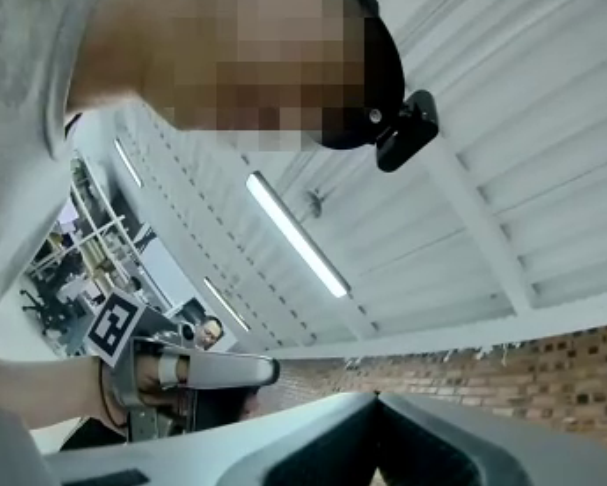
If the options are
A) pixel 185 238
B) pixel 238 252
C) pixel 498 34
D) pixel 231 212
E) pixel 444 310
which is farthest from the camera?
pixel 185 238

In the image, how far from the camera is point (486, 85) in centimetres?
100.7

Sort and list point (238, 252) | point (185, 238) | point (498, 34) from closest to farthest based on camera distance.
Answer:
point (498, 34) → point (238, 252) → point (185, 238)

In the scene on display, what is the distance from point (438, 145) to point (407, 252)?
87.7cm

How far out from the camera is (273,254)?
3270mm

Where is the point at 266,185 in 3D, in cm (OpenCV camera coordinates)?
(-27.7, -41.8, 199.1)

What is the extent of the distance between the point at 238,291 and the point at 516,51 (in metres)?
4.867

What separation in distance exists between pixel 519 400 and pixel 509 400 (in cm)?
5.0

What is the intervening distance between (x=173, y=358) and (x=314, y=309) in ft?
10.300

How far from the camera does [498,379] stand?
3.105 ft

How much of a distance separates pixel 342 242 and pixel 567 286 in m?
1.771

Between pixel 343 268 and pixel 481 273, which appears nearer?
pixel 481 273

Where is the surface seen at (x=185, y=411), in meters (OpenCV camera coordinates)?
(-0.122, 0.157, 0.232)

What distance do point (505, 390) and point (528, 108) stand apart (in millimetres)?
1367

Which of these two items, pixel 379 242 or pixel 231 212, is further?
pixel 231 212

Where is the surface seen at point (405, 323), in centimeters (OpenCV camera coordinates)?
(92.8, 75.1, 226.7)

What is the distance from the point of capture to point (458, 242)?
1.530 m

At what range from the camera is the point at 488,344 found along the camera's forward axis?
3.969 ft

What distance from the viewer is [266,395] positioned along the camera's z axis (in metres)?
3.167

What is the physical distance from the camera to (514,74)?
88.4 centimetres

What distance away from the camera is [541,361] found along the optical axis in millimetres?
824

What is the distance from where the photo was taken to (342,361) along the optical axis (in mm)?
2497

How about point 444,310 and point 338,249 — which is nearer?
point 444,310
